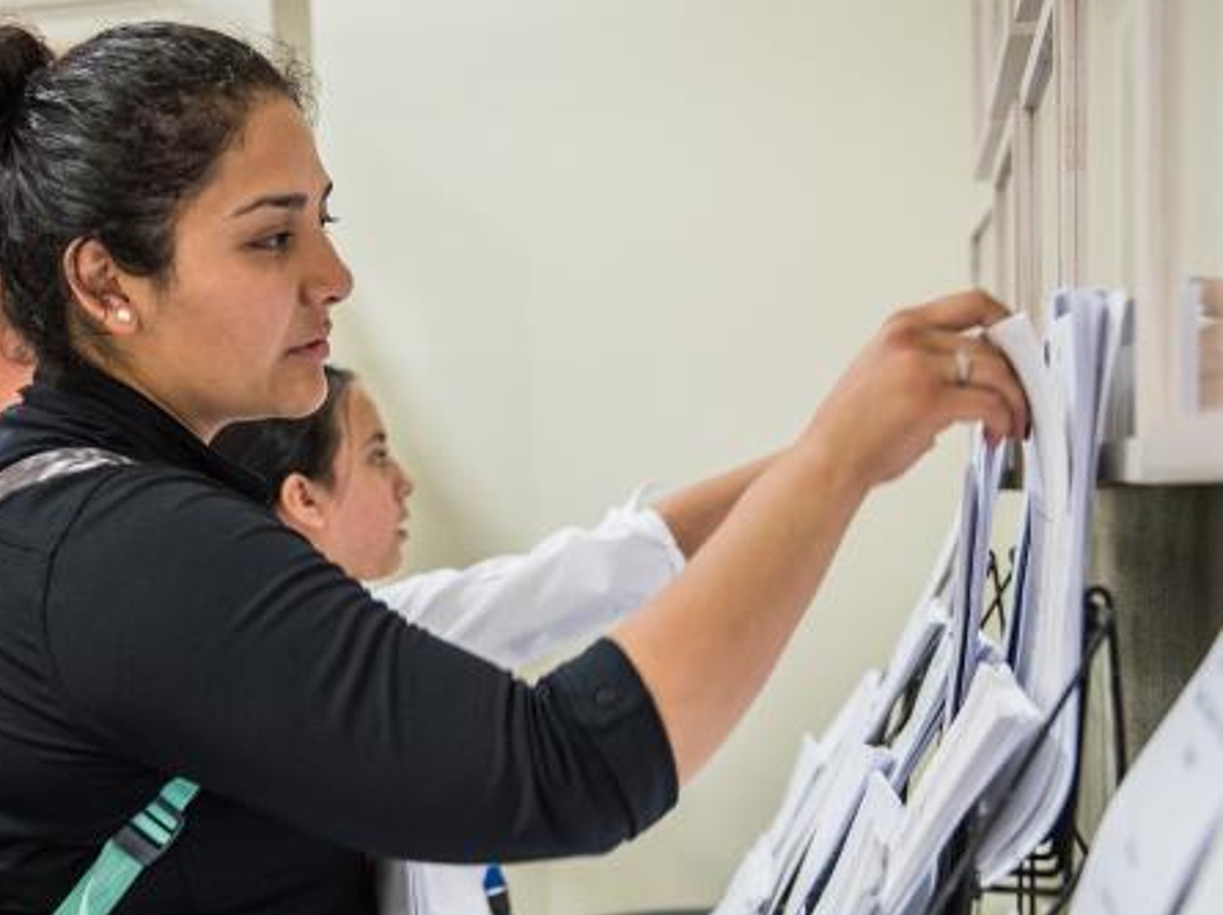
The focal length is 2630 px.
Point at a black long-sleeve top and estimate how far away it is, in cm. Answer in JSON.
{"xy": [262, 850], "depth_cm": 141.4}
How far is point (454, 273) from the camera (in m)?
3.273
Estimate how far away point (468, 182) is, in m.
3.252
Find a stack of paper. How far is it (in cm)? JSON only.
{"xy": [1056, 545], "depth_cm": 122.1}
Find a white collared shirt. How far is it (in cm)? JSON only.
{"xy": [523, 636], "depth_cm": 235.8}
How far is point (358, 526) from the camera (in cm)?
243.1
